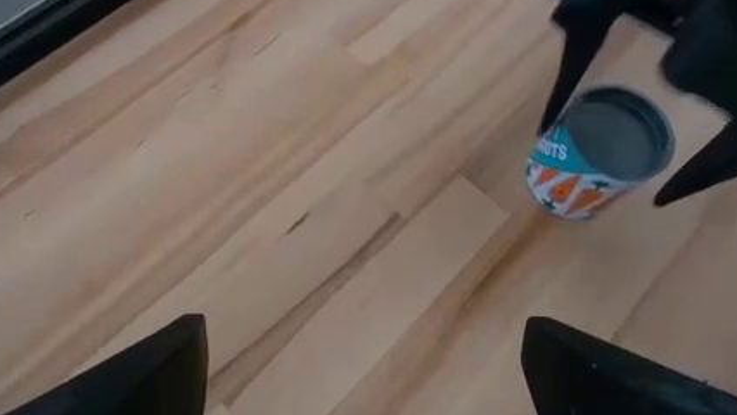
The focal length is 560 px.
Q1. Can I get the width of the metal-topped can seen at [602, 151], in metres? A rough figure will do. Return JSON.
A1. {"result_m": 0.06}

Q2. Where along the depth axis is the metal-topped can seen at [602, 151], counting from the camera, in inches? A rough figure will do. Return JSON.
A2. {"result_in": 13}

